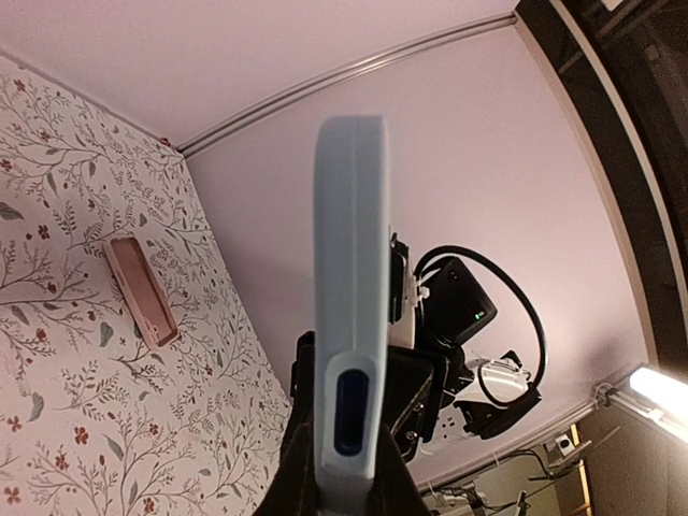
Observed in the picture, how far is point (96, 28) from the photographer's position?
1.140 feet

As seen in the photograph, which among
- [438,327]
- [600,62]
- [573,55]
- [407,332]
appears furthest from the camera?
[573,55]

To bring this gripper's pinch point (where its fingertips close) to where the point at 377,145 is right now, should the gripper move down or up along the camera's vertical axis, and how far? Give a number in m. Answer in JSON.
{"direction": "up", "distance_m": 0.069}

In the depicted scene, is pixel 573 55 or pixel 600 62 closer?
pixel 600 62

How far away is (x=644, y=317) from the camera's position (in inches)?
82.06

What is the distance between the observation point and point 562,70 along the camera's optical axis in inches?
81.53

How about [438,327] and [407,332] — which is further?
[438,327]

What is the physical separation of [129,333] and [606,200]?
2.792 metres

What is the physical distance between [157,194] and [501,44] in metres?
0.891

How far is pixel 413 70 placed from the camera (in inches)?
31.97

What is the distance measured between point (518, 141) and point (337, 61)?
1.562 ft

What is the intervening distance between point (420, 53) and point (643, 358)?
104.4 cm

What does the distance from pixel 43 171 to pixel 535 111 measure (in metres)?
0.993

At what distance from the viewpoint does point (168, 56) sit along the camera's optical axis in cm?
48.8

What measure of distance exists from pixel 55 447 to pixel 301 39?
720 millimetres

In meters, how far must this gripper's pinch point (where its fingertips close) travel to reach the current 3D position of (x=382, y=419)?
0.086

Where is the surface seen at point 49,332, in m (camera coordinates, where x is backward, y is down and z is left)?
(-0.250, 0.071, 0.259)

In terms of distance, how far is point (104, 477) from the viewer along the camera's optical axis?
9.05 inches

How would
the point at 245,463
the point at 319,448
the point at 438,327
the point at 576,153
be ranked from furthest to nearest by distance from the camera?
the point at 576,153, the point at 245,463, the point at 438,327, the point at 319,448

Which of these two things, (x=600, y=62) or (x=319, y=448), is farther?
(x=600, y=62)

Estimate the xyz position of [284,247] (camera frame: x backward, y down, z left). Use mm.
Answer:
(-823, -11, 128)

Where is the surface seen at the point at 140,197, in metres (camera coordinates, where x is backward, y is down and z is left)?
(-0.516, -0.088, 0.317)

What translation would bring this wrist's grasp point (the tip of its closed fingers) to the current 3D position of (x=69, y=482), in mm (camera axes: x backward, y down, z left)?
(-99, 128, 213)

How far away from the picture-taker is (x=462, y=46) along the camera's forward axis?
31.59 inches

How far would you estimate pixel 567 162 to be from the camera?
2.596ft

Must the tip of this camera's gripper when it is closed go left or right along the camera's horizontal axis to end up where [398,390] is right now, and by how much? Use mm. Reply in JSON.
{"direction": "right", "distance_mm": 31}

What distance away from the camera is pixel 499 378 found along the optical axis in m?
0.417
